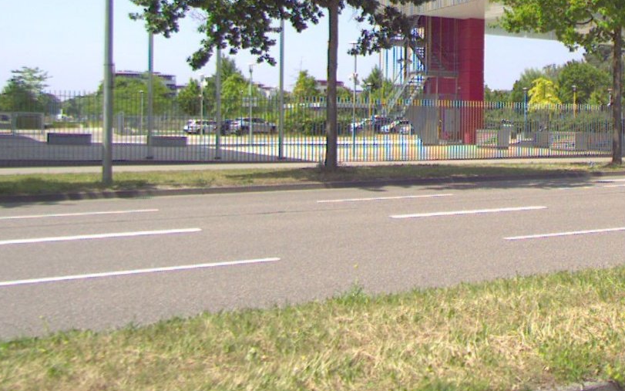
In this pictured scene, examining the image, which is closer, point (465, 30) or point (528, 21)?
point (528, 21)

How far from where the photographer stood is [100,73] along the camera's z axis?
17.6 m

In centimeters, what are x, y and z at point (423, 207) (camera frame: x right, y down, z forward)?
(178, 19, 1215)

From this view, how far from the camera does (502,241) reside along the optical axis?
27.8 ft

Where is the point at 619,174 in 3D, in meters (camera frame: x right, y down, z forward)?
(8.00, -0.46, 18.96)

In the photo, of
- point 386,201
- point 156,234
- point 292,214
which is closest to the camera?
point 156,234

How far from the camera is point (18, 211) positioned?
42.3 ft

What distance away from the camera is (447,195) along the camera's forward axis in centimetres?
1422

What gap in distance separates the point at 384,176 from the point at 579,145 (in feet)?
52.7

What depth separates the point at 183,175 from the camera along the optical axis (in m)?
18.2

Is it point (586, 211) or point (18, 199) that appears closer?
point (586, 211)

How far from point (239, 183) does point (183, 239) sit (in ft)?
26.7

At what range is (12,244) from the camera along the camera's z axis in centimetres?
935

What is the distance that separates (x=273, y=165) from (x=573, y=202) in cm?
1044

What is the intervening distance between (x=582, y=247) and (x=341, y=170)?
1145cm

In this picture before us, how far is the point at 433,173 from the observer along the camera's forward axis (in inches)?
760

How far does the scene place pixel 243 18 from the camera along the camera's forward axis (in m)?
22.3

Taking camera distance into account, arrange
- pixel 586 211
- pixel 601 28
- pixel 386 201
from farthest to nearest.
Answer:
pixel 601 28 → pixel 386 201 → pixel 586 211

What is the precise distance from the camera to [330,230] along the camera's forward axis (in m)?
9.56

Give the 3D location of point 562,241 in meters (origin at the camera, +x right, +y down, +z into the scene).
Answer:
(2.79, 0.52, 8.26)

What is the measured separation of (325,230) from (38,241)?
10.6 ft

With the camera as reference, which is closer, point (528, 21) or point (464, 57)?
point (528, 21)

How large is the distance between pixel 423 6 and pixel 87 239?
33977 mm
